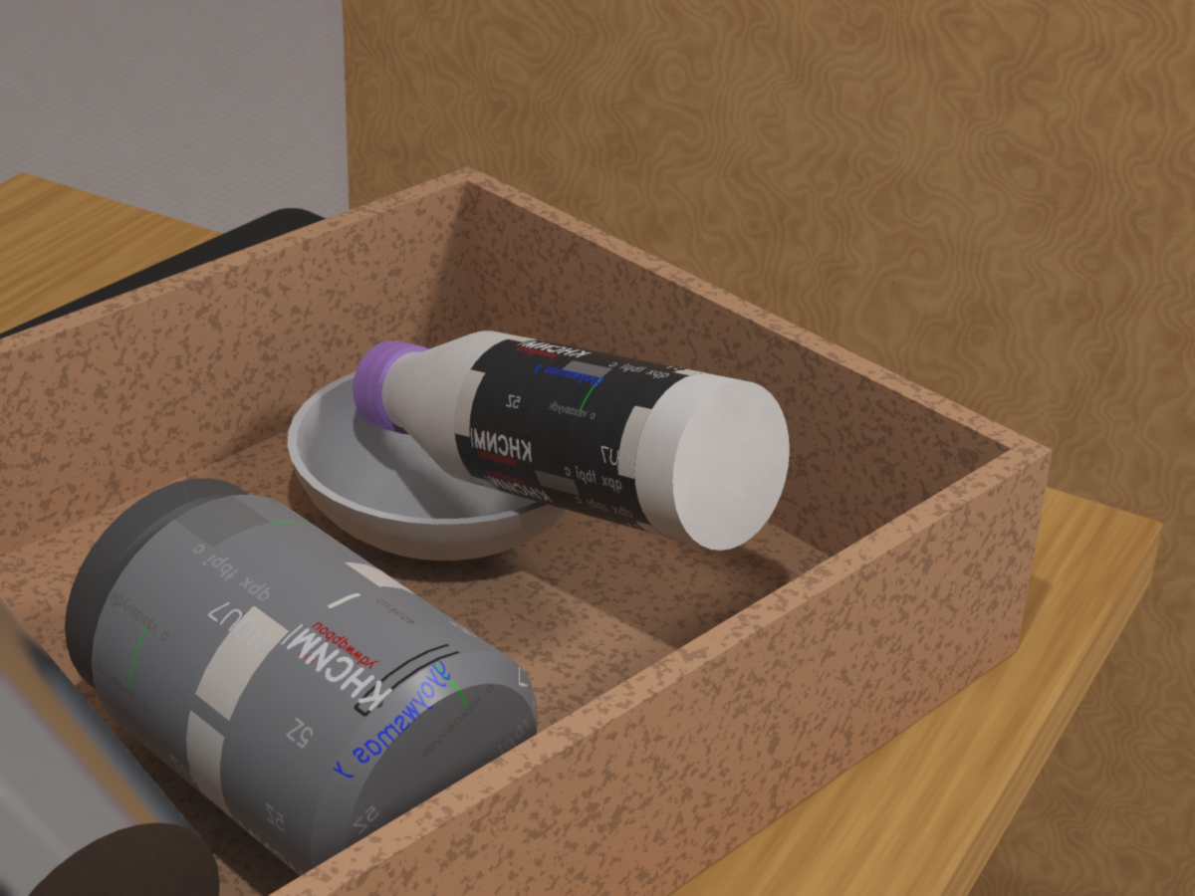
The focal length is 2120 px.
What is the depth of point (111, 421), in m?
0.70
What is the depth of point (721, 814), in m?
0.58
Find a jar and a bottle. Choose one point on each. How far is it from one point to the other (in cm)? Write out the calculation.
Jar: at (284, 669), depth ≈ 53.4 cm
Bottle: at (588, 431), depth ≈ 61.6 cm
Gap in the image plane ≈ 9.7 cm
Depth gap = 61.6 − 53.4 = 8.2 cm
Distance = √(gap in the image plane² + depth gap²) = √(9.7² + 8.2²) = 12.7 cm
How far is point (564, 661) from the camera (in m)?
0.65
